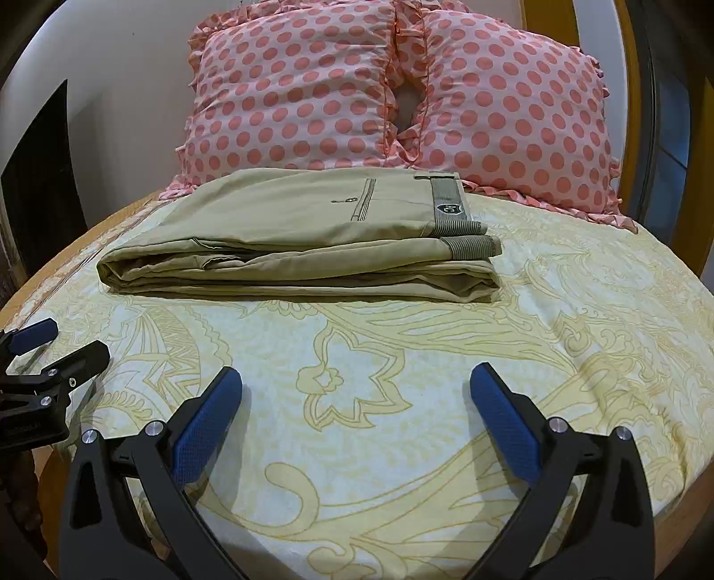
Judging by eye, the point at <417, 459> is 86 millimetres from the camera.
The point at <168, 175> and the point at <408, 184> are 684 millimetres apart.
The point at <417, 459> lies at a distance from the point at <253, 160> of about 488 millimetres.
